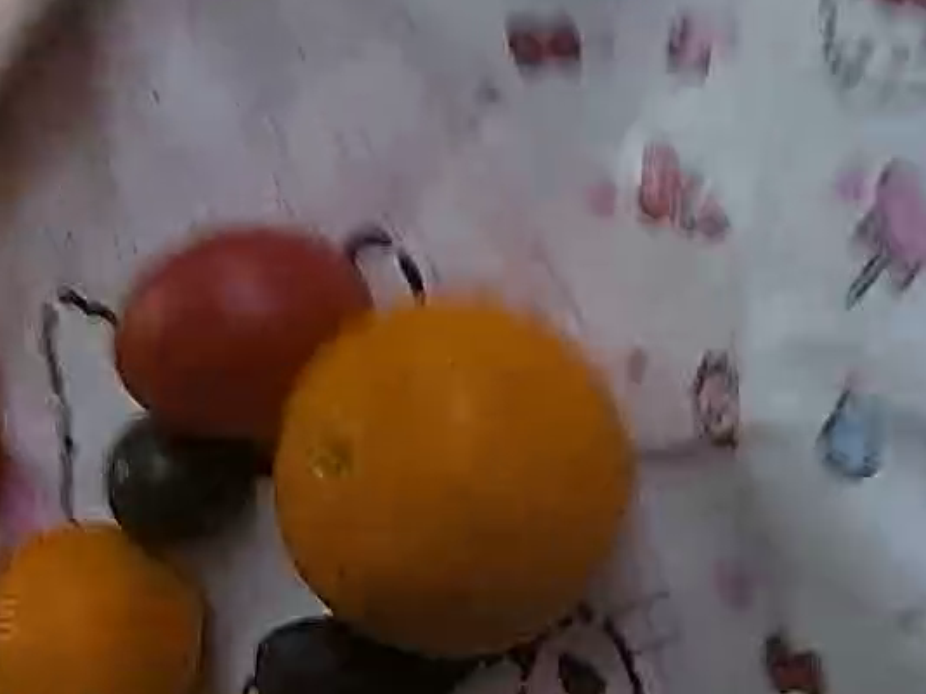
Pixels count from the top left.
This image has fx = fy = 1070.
If I tell someone standing where the camera is to look left of the tangerine seen at (455, 455) to find the red fruit seen at (224, 321), is that correct advice?
[A] no [B] yes
[B] yes
Which of the tangerine seen at (455, 455) or the red fruit seen at (224, 321) does not have the other one to its right, from the camera's view?
[A] the tangerine [B] the red fruit
[A] the tangerine
